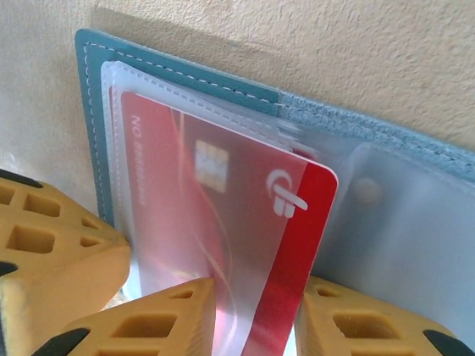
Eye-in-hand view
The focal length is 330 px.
Which ways, and how much each, should the gripper shift so its fingertips land on the red credit card @ x=230, y=208? -> Left: 1 cm; up: 3 cm; back: 0 cm.
I want to know the distance between the gripper fingertips and the wallet @ x=428, y=241. -> Approximately 5 cm.
